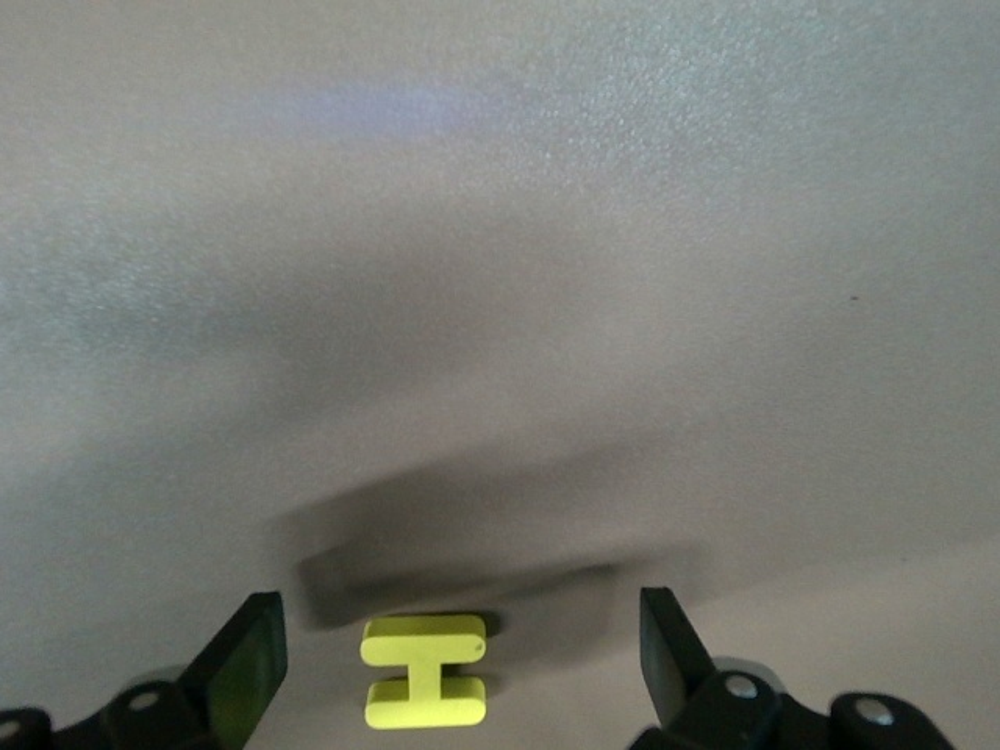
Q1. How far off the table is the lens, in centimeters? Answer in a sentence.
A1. The camera is 13.7 cm above the table.

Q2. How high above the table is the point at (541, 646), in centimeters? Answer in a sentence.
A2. Measured up from the table, the point at (541, 646) is at 0.0 cm.

